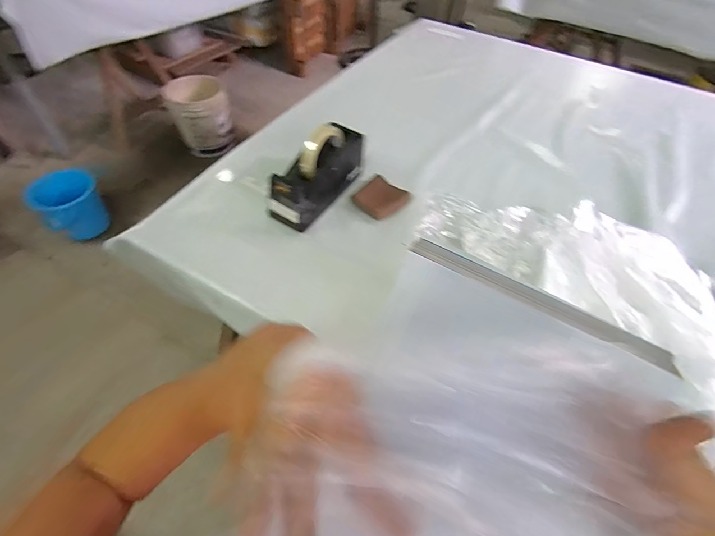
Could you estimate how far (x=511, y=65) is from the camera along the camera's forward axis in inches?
44.48

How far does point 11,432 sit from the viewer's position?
135.8 centimetres

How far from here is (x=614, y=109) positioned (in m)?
1.027

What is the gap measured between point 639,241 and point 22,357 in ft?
6.848

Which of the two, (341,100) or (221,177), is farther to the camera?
(341,100)

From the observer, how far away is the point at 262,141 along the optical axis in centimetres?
77.0

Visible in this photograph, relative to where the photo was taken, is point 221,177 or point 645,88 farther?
point 645,88

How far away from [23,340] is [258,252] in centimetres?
158.9

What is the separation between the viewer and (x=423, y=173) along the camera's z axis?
747mm

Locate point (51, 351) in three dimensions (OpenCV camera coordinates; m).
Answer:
(-1.237, 0.339, 1.458)

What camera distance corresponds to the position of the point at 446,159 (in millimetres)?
783

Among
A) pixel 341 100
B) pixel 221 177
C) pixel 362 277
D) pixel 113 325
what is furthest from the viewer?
pixel 113 325

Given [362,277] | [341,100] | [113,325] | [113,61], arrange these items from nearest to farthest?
[362,277] < [341,100] < [113,325] < [113,61]

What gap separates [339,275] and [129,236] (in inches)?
15.02

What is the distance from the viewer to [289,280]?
563mm

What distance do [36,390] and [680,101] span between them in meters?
2.466

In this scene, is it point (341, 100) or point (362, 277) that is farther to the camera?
point (341, 100)

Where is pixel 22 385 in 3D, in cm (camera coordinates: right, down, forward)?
(-131.4, 46.0, 141.2)

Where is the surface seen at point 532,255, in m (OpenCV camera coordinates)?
(0.278, -0.019, 0.566)

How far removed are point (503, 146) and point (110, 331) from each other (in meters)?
1.656

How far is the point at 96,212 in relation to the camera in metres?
1.694

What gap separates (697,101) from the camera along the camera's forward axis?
105.6cm

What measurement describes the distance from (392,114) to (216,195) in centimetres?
46.4
